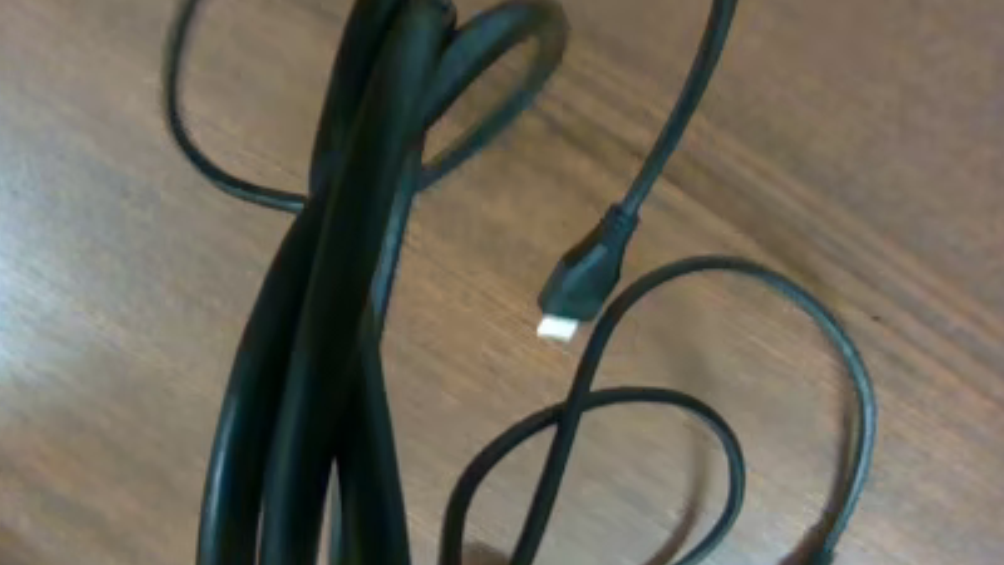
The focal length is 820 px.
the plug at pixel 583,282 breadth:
0.025 m
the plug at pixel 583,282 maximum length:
0.060 m
